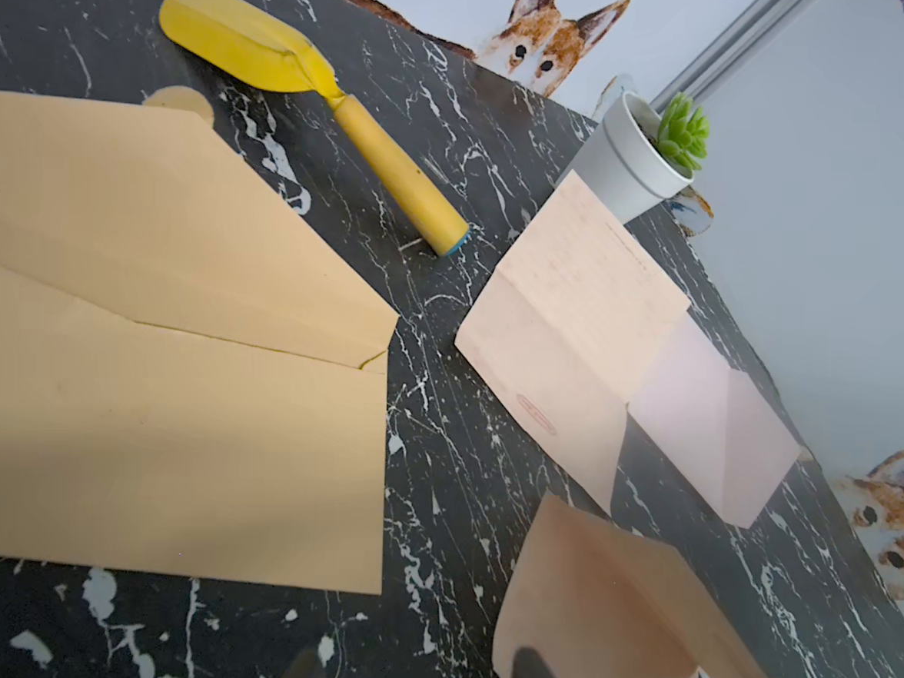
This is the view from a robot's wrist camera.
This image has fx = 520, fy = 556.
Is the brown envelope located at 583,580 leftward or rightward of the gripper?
Right!
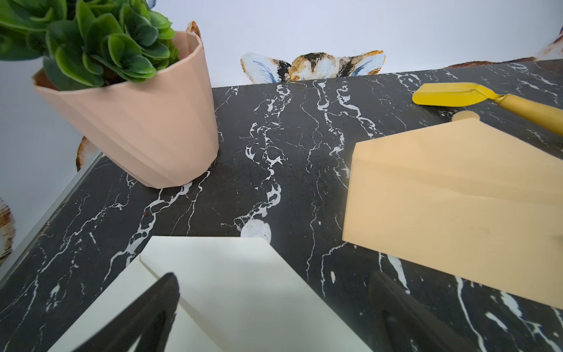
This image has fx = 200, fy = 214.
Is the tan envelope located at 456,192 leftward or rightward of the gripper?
Right!
